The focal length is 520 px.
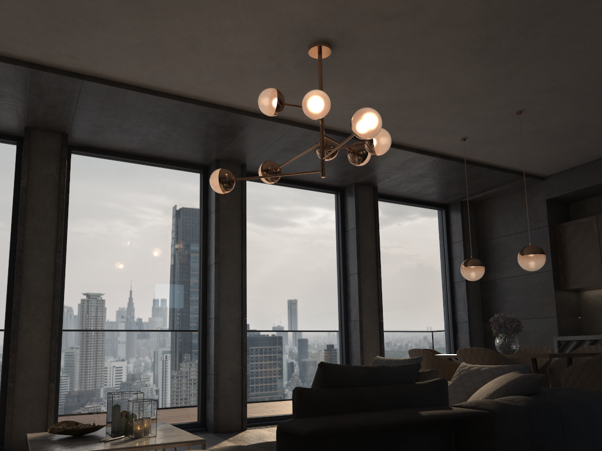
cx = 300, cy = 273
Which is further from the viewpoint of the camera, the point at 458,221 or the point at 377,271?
the point at 458,221

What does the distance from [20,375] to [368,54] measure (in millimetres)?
4065

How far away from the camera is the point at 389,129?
5301mm

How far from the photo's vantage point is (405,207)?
758 centimetres

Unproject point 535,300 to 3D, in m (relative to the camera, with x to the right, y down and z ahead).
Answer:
(3.11, 0.36, 6.90)

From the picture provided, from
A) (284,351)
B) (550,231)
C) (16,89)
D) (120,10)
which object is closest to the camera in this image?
(120,10)

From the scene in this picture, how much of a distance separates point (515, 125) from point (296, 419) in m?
4.49

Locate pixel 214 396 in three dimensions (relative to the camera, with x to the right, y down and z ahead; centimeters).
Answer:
(-91, 130, 550)

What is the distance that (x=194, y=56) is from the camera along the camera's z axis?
393 cm

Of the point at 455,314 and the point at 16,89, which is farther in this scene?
the point at 455,314

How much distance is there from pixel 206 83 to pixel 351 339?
366cm

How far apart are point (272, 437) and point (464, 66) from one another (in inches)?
148

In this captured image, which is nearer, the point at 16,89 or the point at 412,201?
the point at 16,89

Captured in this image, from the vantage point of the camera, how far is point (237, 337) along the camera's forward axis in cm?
575

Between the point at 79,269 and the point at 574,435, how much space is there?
4.65 m

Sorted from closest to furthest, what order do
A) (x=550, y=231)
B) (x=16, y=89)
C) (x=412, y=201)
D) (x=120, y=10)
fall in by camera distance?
(x=120, y=10)
(x=16, y=89)
(x=550, y=231)
(x=412, y=201)

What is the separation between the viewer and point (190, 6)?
337 centimetres

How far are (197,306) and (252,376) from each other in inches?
41.2

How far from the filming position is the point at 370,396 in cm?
211

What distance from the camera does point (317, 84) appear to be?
4.38 m

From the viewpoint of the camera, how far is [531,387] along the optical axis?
98.8 inches

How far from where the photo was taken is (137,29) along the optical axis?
3590mm

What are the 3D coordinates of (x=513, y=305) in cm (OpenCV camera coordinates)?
(295, 44, 720)
